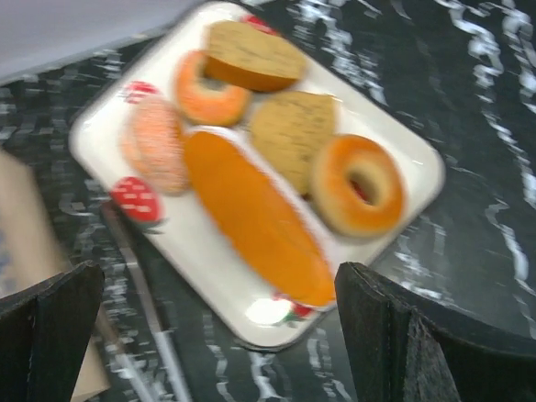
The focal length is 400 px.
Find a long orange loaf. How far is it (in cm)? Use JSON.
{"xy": [257, 217], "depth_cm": 34.9}
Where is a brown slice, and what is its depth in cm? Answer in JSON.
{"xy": [257, 61], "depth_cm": 40.0}
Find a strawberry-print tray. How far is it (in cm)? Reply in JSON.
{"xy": [267, 321], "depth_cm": 37.6}
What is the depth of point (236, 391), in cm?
37.0
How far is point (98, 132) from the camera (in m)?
0.460
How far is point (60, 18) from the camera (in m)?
0.479
